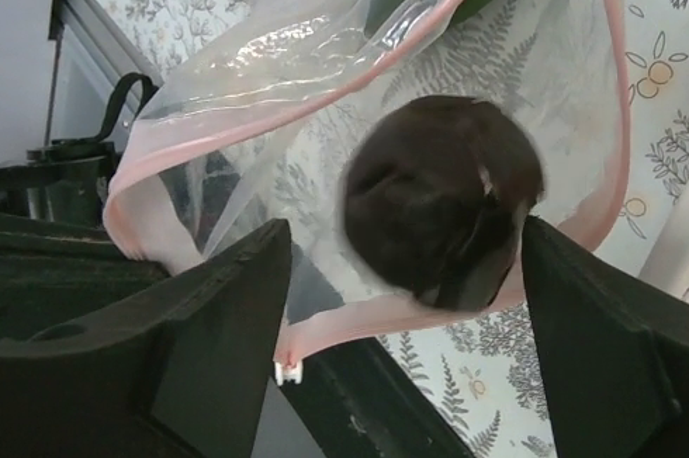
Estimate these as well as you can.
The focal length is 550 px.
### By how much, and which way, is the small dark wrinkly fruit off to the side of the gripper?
0.009 m right

